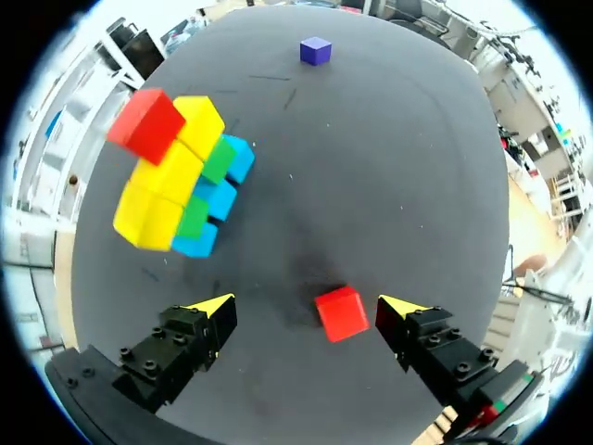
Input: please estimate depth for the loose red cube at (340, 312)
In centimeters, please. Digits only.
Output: 12.3
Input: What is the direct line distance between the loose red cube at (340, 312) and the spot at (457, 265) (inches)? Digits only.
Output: 5.6
